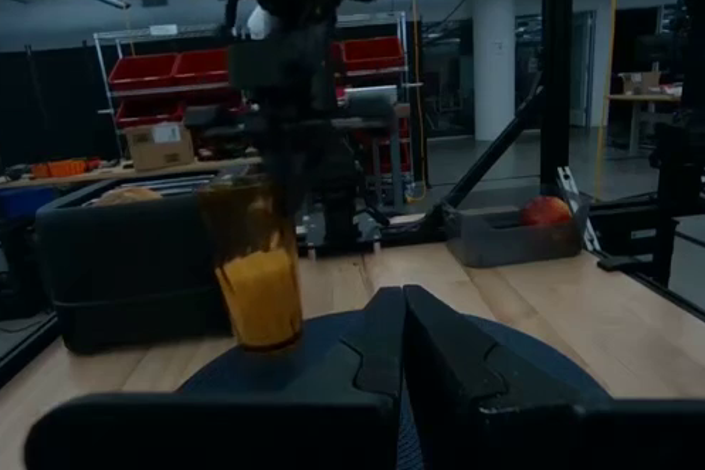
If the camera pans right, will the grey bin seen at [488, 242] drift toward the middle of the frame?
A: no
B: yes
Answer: B
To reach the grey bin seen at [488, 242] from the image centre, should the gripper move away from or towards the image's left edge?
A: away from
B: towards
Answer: A
